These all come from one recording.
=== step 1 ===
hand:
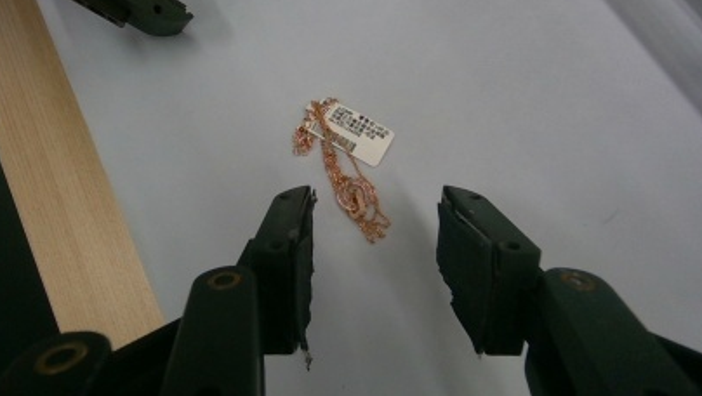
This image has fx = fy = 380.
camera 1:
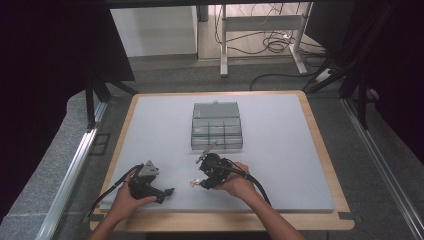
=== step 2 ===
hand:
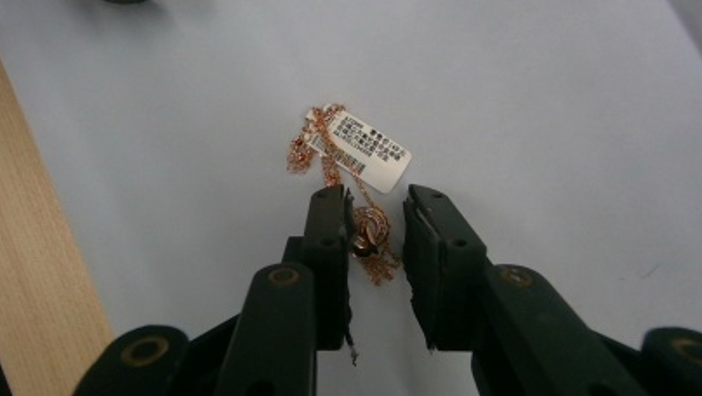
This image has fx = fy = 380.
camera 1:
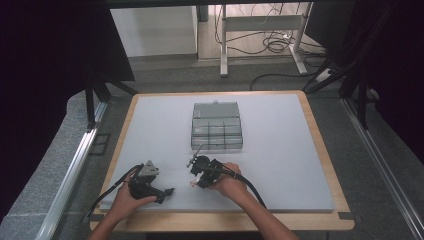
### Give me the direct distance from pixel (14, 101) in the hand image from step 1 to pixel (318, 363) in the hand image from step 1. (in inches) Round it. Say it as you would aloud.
Seven inches

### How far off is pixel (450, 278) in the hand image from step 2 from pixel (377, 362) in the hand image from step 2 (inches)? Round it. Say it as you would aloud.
Two inches

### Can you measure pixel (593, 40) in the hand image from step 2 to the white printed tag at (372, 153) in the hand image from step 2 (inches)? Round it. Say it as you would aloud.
Three inches

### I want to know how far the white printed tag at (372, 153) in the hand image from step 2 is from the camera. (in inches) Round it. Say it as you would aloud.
Four inches

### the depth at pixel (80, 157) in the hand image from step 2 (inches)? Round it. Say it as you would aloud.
Five inches

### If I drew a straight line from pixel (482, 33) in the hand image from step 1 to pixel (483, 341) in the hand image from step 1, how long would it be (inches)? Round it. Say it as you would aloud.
Four inches

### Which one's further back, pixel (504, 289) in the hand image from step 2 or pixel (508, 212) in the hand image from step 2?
Pixel (508, 212) in the hand image from step 2

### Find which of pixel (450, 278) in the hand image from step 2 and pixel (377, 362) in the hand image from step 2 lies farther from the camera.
Pixel (377, 362) in the hand image from step 2

